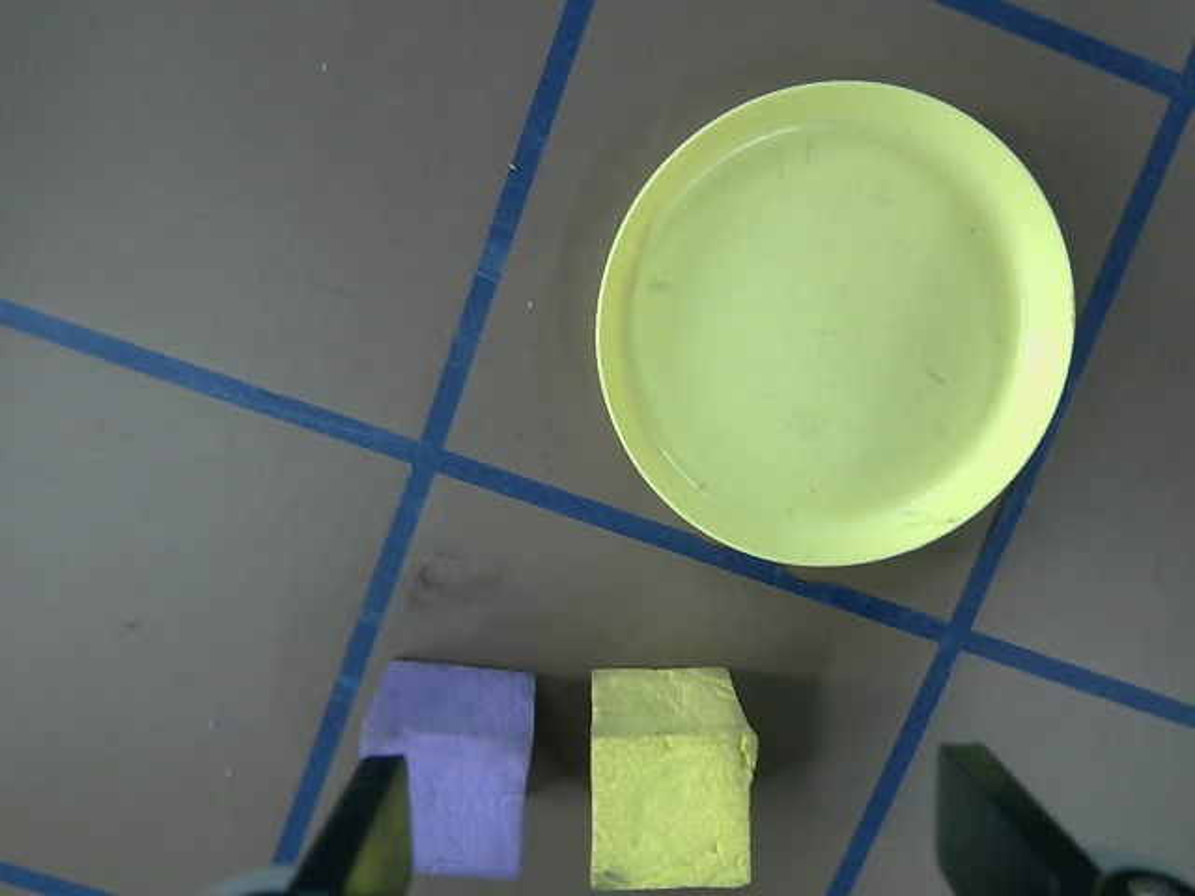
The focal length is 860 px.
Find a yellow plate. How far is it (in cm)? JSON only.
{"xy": [835, 307], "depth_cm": 34.3}
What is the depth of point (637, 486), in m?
0.354
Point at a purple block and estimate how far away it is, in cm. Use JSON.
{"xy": [458, 719], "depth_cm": 31.9}
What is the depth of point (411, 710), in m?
0.321
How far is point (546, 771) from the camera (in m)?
0.372
